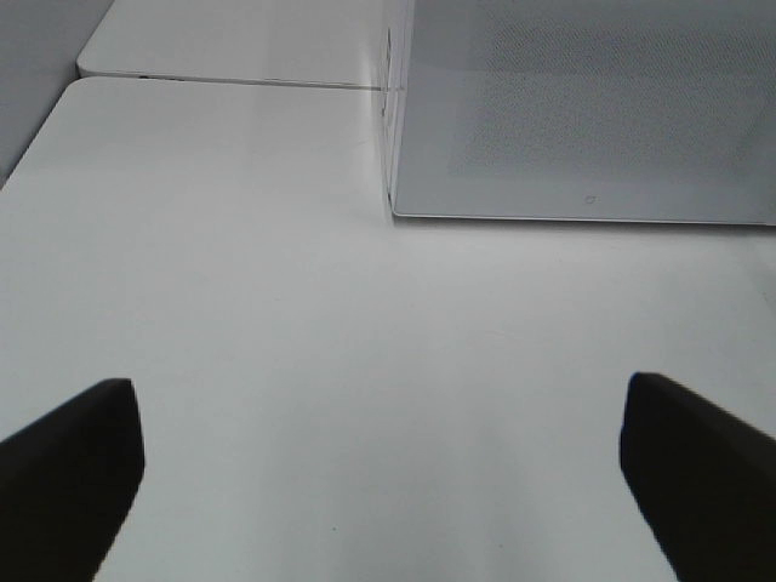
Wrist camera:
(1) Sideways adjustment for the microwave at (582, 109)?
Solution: right 15.6 cm
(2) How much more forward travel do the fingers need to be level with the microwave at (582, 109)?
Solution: 37.0 cm
